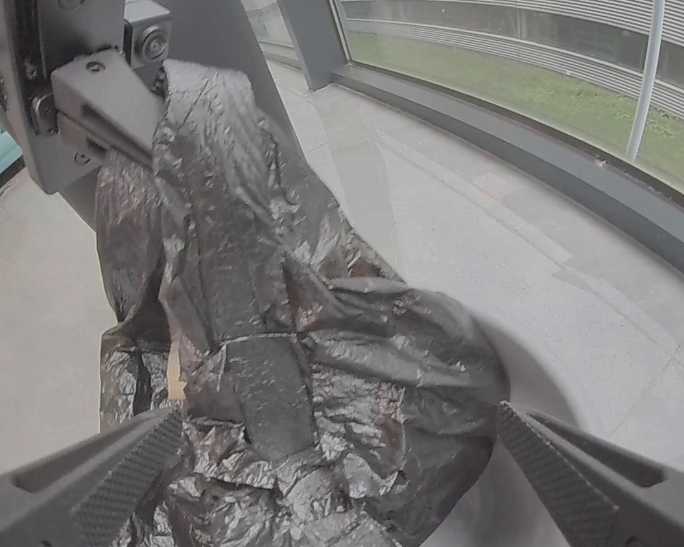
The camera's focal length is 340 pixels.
Prompt: Does pixel (537, 383) or pixel (183, 230) sit farther from the camera?
Response: pixel (537, 383)

Prompt: Does pixel (528, 395) or pixel (171, 161) sit farther from the camera?
Response: pixel (528, 395)

Prompt: Does pixel (122, 70) or pixel (141, 64) sit farther from the camera?
Response: pixel (141, 64)

Prompt: Give the 3D distance separating pixel (528, 395) and pixel (141, 64). (Unit: m)
Response: around 0.259 metres

